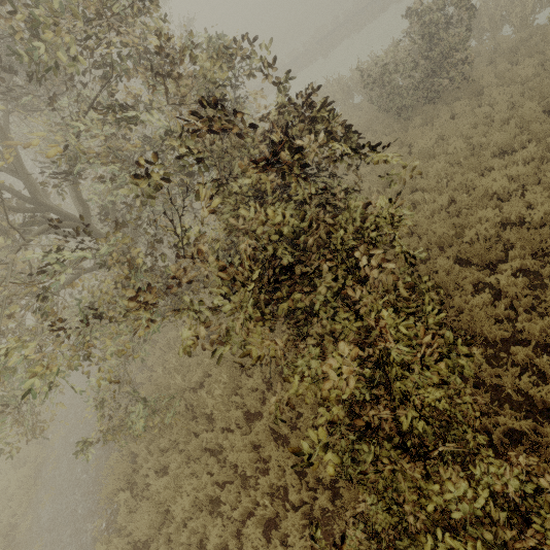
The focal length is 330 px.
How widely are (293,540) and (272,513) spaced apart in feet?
2.56

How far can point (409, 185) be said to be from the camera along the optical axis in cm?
1113

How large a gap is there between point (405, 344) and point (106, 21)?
5.05 meters

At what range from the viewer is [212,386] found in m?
9.49

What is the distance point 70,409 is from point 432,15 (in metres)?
20.3

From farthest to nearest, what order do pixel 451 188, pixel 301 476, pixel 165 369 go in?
pixel 165 369 → pixel 451 188 → pixel 301 476

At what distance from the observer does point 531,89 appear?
1047cm

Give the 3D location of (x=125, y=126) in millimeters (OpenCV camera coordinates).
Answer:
(-2442, -2424, 5297)

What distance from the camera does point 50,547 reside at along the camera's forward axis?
922 cm

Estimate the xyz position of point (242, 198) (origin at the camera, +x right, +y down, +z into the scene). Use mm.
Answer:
(-502, -1177, 5011)

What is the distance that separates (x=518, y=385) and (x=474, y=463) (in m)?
1.52

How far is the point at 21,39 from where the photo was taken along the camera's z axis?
426 cm

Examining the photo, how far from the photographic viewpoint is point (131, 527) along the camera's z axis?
793 cm

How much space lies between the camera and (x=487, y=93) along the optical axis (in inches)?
483

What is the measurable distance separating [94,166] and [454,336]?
21.8 feet

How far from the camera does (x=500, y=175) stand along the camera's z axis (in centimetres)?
890

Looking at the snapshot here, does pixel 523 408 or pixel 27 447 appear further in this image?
pixel 27 447

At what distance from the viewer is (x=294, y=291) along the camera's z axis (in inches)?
161

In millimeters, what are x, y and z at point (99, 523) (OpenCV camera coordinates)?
(-4691, 6617, 8822)

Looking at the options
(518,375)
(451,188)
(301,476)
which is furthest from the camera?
(451,188)

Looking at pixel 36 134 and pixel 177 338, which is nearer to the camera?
pixel 36 134

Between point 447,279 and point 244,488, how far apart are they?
6.56 metres

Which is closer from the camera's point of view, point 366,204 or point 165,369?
point 366,204
